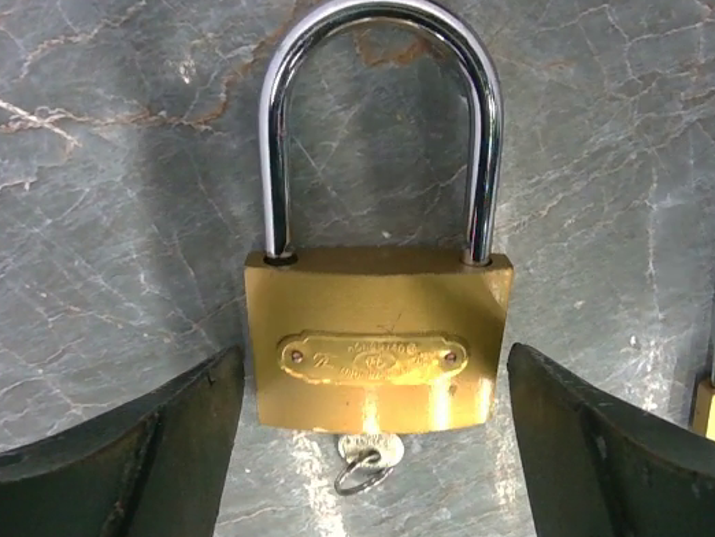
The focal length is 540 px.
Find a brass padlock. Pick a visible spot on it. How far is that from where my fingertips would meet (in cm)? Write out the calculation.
Where the fingertips would meet: pixel (375, 361), depth ~ 14.9 cm
Brass padlock: pixel (378, 340), depth ~ 13.3 cm
Ahead = object depth - fingertip depth = 13.3 - 14.9 = -1.6 cm
Right of the fingertips ~ 0.1 cm
Down from the fingertips ~ -0.7 cm
Distance = sqrt(ahead**2 + right**2 + down**2) = sqrt((-1.6)**2 + 0.1**2 + (-0.7)**2) = 1.7 cm
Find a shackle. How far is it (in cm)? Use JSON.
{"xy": [393, 7], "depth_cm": 11.2}
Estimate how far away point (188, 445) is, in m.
0.11
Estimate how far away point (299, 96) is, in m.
0.12
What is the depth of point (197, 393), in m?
0.11
